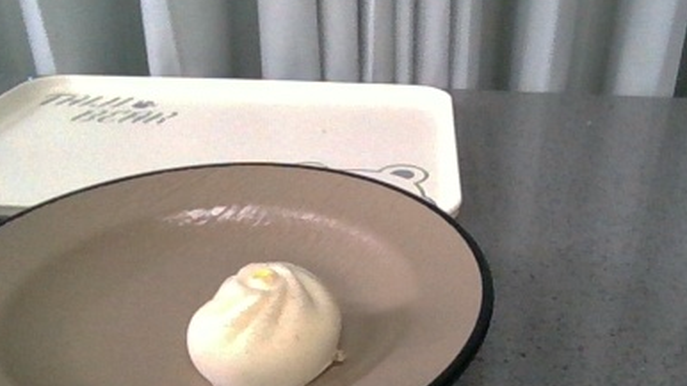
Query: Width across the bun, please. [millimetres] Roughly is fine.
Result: around 55 mm
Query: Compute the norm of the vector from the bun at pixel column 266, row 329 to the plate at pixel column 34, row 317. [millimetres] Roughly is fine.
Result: around 112 mm
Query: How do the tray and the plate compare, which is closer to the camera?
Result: the plate
